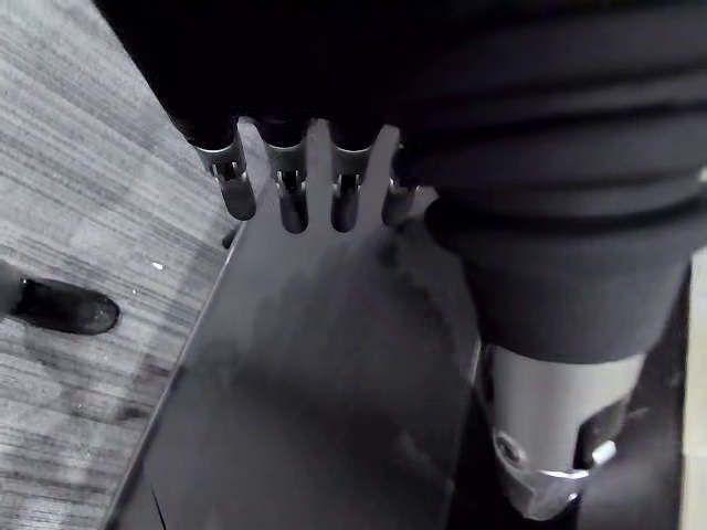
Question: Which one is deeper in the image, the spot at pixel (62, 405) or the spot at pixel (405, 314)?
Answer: The spot at pixel (62, 405).

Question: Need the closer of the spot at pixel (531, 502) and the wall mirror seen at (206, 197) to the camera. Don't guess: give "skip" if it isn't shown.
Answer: skip

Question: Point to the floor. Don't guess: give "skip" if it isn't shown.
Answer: (90, 166)

